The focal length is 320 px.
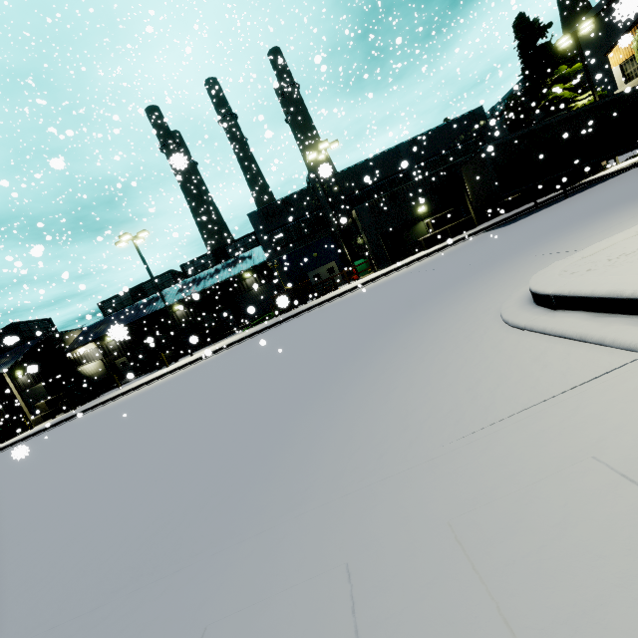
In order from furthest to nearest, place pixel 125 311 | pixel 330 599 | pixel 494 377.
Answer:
pixel 125 311 > pixel 494 377 > pixel 330 599

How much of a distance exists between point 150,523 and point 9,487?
26.0 feet

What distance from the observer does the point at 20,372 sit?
109 ft

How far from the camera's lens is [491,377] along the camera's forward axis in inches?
112

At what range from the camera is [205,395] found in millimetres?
8172

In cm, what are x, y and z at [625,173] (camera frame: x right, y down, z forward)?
(1507, -713, 1569)

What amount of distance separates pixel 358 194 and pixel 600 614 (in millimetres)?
33312

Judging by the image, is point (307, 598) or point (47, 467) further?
point (47, 467)

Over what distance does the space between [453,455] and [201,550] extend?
1.93m

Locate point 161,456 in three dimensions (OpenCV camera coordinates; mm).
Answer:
(-2397, 2093, 4871)

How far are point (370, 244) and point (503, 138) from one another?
10.1 m

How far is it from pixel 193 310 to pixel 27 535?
37224mm

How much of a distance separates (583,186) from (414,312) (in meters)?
20.2

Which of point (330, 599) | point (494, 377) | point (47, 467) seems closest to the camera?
point (330, 599)

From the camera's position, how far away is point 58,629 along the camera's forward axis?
86.7 inches

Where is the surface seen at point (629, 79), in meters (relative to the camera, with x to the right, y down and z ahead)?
(21.72, -16.77, 22.31)

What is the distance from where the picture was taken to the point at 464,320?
4.76 metres

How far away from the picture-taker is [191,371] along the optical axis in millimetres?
16094

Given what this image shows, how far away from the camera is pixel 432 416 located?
268 centimetres

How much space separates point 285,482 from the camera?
2.69 meters

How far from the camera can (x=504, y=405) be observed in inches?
94.1

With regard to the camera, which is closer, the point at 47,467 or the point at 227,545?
the point at 227,545

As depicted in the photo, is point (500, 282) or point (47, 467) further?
point (47, 467)
